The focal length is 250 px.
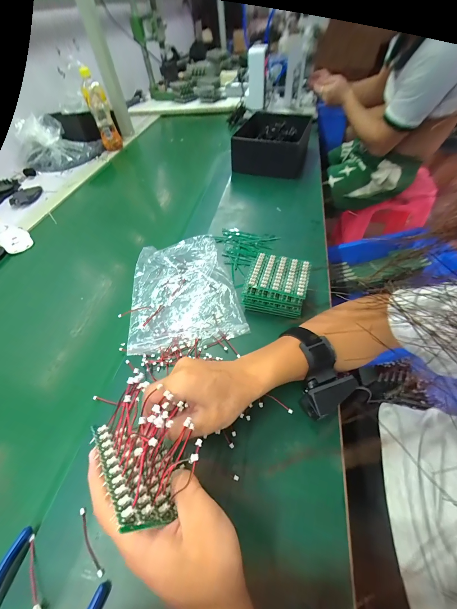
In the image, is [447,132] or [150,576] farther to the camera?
[447,132]

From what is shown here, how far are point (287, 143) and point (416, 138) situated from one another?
68.6cm

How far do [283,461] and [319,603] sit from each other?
0.332ft

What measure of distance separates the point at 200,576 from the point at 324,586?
12.4 cm

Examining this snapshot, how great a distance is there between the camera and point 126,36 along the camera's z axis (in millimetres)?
1214

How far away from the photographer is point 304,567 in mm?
218

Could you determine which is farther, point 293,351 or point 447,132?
point 447,132

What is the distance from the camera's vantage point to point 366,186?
1068mm

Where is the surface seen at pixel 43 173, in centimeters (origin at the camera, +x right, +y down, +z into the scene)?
(-61.5, -43.7, 83.0)

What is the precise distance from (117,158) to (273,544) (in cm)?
114.5

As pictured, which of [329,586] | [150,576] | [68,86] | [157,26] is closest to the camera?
[150,576]

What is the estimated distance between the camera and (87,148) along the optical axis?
2.882 feet

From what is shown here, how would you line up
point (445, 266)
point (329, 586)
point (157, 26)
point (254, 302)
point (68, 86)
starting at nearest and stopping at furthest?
point (329, 586)
point (254, 302)
point (445, 266)
point (68, 86)
point (157, 26)

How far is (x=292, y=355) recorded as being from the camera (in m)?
0.276

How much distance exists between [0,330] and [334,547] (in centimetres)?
56.1

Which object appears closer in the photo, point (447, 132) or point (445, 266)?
point (445, 266)

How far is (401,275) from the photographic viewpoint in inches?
33.03

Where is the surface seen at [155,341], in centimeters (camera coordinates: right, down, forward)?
(-10.7, 5.4, 36.5)

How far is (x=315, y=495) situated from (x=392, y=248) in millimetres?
866

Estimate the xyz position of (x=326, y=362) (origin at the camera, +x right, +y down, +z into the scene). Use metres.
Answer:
(0.112, 0.066, 0.285)

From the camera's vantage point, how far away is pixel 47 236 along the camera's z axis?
0.601 metres

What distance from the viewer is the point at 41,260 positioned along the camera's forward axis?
0.548m

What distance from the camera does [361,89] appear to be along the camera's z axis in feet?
4.361
